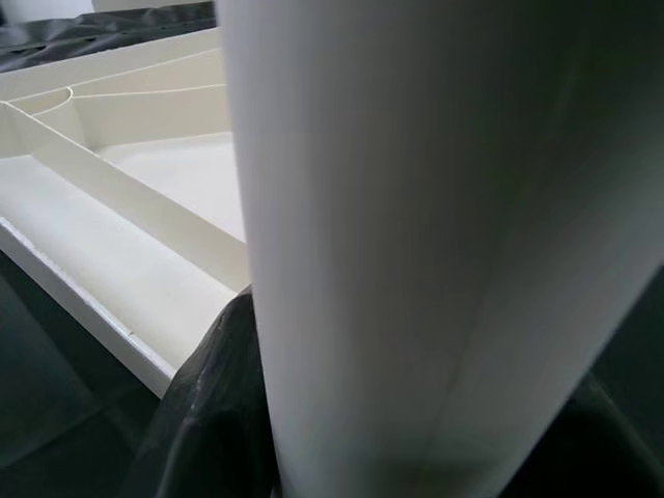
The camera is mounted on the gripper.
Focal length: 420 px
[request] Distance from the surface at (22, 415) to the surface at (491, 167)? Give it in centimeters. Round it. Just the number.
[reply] 17
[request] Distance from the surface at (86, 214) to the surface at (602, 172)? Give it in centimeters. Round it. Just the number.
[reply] 22
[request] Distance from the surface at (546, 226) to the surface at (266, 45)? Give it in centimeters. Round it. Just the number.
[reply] 4
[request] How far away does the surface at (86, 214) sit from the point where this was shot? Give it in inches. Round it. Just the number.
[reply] 8
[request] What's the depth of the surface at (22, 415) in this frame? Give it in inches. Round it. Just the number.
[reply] 6
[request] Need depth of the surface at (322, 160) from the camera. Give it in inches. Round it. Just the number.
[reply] 2
